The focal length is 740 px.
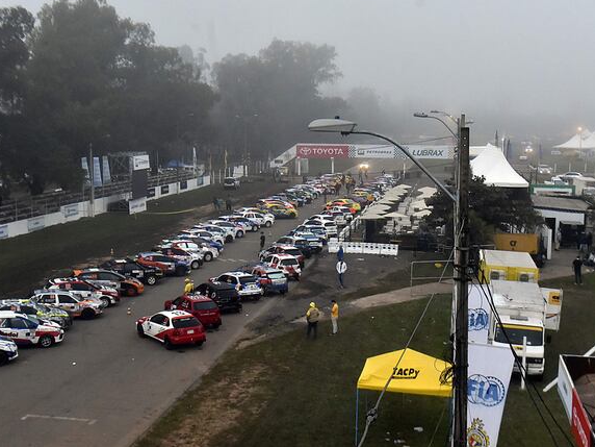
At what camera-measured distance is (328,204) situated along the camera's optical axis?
217 ft

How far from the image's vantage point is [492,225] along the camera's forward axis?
43.0 metres

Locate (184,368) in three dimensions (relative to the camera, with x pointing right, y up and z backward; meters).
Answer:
(-3.58, -4.57, -23.45)

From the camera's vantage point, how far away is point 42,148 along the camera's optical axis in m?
58.0

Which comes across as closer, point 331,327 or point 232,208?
point 331,327

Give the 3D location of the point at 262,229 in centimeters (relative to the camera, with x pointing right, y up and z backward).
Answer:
(-270, -48, -5710)

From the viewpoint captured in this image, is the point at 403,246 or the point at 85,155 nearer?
the point at 403,246

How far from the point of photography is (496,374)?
39.3 feet

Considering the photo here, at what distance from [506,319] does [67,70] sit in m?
61.5

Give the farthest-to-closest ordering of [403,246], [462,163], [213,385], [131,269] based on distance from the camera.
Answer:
[403,246], [131,269], [213,385], [462,163]

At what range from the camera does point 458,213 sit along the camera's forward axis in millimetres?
10572

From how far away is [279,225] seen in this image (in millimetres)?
59660

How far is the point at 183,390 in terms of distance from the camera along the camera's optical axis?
21294 mm

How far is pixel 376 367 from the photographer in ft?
58.4

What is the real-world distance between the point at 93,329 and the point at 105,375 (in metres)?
6.17

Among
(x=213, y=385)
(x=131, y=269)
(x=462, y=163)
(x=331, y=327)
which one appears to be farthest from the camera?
(x=131, y=269)

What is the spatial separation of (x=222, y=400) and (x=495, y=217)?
2742 cm

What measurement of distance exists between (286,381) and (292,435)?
4.05 metres

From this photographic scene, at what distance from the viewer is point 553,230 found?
49.2m

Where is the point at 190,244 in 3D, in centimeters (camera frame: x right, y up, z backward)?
(-630, -123, -4358)

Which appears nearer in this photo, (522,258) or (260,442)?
(260,442)

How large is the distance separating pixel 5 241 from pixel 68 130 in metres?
19.0

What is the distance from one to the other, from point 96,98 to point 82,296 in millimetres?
49703
